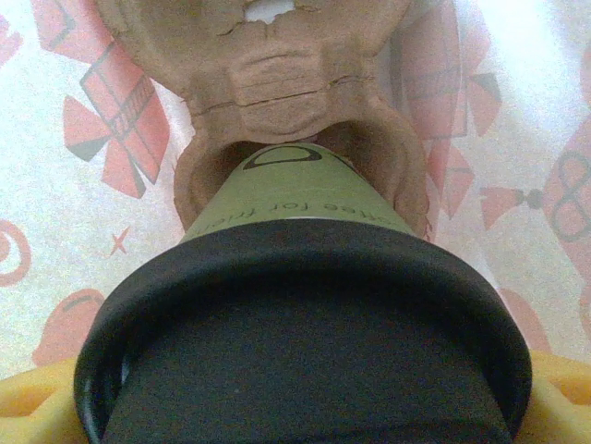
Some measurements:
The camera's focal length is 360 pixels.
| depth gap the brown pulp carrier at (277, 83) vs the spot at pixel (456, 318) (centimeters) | 7.3 |
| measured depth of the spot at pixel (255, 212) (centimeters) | 7.5 |
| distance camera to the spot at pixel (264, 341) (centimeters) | 5.2 |
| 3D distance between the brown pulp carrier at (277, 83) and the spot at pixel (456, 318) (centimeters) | 10.6 |
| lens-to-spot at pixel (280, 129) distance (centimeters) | 13.7 |
